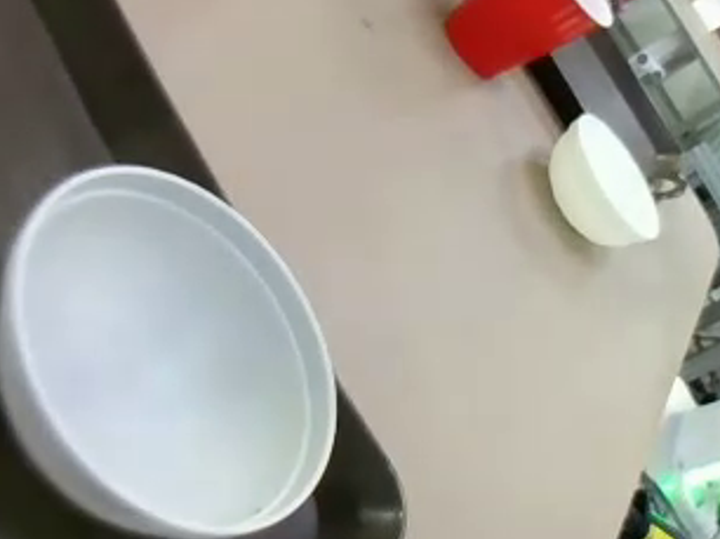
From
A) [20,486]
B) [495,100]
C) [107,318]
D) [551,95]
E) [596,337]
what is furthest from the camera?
[551,95]

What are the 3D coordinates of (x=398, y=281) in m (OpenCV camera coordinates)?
(0.020, 0.006, 0.438)

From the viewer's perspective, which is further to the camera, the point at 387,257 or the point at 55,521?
the point at 387,257

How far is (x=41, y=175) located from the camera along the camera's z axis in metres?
0.291

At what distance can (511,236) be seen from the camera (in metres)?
0.566

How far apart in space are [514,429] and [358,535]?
0.162m

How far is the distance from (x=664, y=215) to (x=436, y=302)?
1.747 feet

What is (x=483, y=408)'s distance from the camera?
0.438 m

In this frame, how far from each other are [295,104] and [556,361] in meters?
0.230

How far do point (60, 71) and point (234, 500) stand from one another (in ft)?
0.593

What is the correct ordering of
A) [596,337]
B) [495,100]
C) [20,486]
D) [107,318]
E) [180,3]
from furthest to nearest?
[495,100] > [596,337] > [180,3] > [107,318] > [20,486]

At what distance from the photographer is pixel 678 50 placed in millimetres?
2462

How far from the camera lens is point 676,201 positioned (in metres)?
0.972

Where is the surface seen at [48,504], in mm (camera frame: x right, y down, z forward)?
(-94, 68, 235)

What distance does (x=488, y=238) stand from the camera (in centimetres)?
53.7

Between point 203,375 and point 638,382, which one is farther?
point 638,382

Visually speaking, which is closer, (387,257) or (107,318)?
(107,318)

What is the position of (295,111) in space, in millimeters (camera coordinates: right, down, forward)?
(-35, -81, 439)

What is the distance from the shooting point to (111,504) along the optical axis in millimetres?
199

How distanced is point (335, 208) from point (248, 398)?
0.537ft

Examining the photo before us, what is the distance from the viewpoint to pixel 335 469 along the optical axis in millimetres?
320

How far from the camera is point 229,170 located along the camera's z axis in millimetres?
378

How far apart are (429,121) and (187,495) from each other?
361mm
